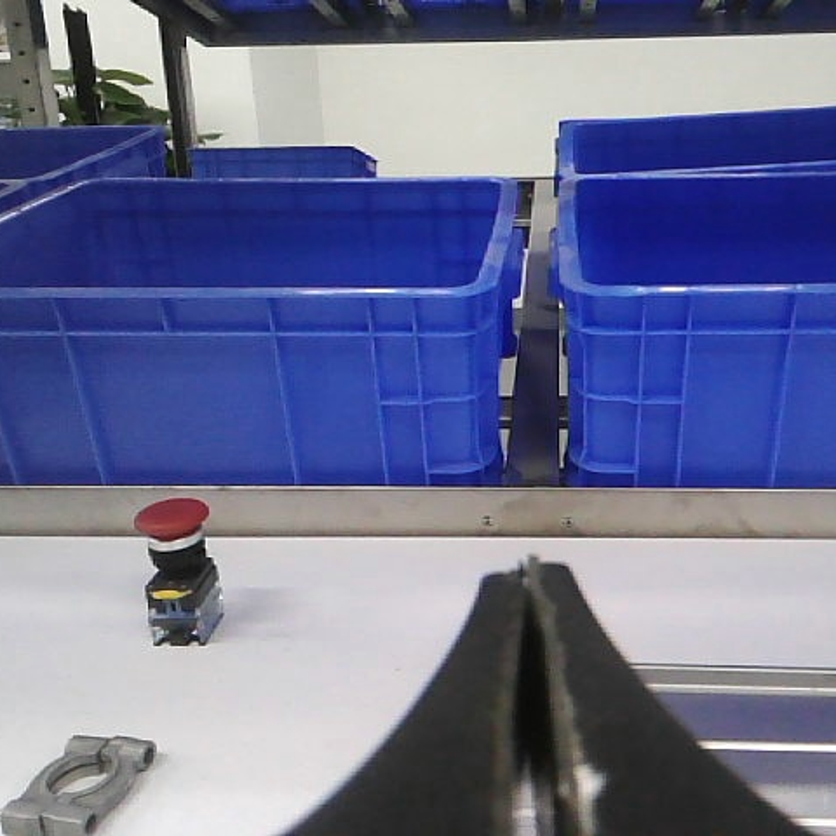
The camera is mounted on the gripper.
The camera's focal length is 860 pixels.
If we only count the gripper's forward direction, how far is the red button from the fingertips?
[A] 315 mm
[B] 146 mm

A

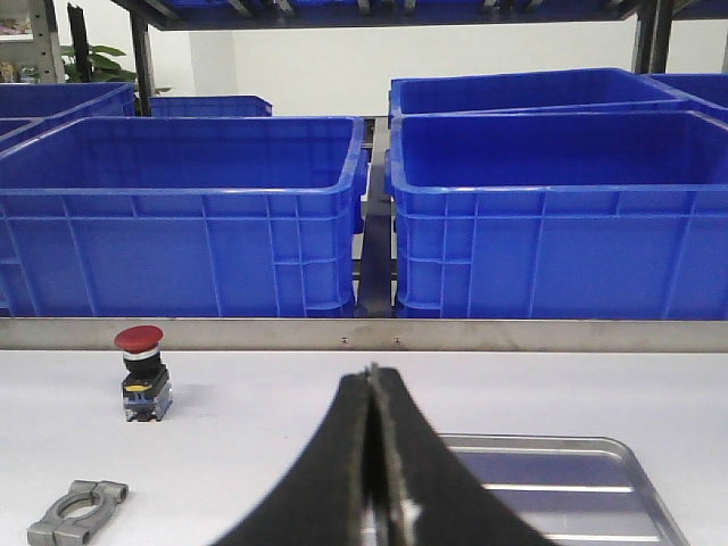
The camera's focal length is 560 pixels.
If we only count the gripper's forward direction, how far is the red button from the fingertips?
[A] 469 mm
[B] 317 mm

B

